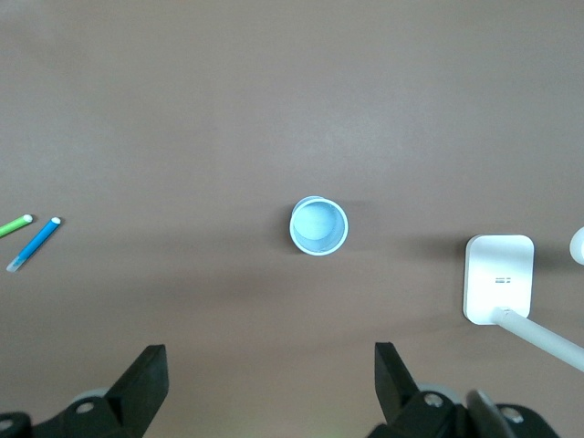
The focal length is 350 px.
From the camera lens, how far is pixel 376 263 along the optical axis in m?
0.651

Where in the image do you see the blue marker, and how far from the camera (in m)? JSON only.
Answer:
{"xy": [34, 245], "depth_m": 0.630}

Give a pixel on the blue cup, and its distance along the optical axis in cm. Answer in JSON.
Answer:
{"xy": [319, 225], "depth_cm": 63.6}

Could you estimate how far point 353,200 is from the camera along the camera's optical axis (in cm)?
63.7

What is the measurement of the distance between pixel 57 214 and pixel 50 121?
165 mm

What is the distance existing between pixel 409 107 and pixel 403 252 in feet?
0.852

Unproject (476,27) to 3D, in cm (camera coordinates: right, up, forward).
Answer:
(31.5, 33.2, 60.3)

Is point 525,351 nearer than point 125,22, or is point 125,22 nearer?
point 125,22

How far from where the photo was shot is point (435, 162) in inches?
24.81

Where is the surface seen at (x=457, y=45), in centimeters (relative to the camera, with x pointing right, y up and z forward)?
(28.3, 30.4, 60.6)

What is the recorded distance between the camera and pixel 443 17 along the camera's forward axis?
600 mm

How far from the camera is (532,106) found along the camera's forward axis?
0.619m

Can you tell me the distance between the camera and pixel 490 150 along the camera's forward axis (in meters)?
0.628

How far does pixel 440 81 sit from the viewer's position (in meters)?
0.614

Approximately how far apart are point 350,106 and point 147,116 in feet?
1.174

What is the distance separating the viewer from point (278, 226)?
2.107 feet

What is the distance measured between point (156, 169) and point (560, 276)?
2.532 ft
